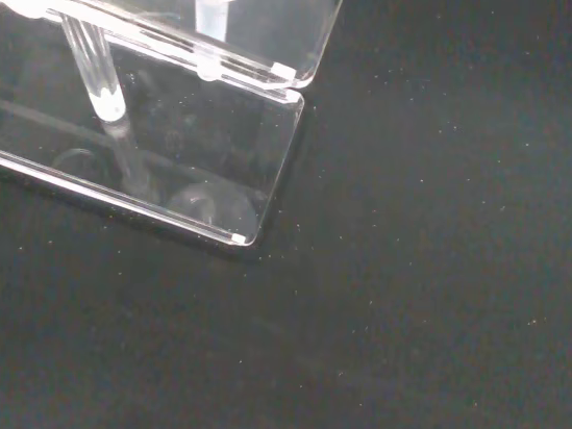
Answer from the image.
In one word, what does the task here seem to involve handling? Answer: Tubes
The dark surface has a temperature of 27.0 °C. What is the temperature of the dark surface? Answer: The dark surface is at 27.0 °C.
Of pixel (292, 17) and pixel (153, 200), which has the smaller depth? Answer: pixel (292, 17)
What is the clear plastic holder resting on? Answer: A black surface
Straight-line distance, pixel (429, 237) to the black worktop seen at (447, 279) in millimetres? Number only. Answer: 25
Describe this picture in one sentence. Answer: A clear plastic rack-like holder with a transparent tube in it stands at the upper left of a dark, speckled surface that is otherwise empty.
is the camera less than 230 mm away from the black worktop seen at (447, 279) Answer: No
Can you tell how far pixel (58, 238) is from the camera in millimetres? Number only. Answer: 333
